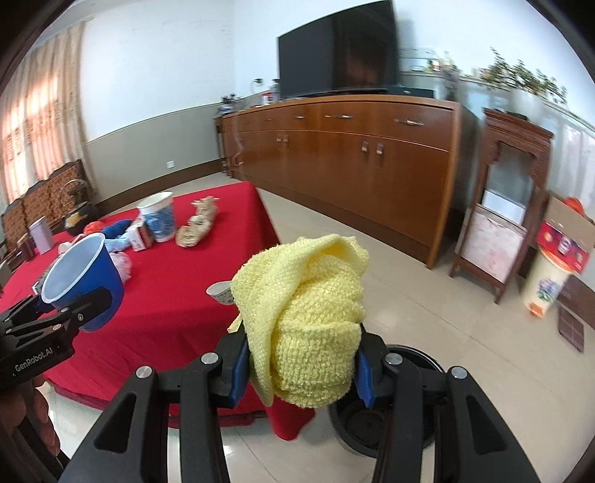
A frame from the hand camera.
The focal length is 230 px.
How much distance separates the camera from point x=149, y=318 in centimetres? Approx. 23.5cm
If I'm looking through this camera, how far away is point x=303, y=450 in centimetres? Approx. 41.2cm
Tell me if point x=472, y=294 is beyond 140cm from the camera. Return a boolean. False
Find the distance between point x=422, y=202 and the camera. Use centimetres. Approx. 87.7cm
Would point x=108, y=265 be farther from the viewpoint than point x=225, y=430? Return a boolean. False
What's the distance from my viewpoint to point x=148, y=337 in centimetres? Approx. 24.0cm
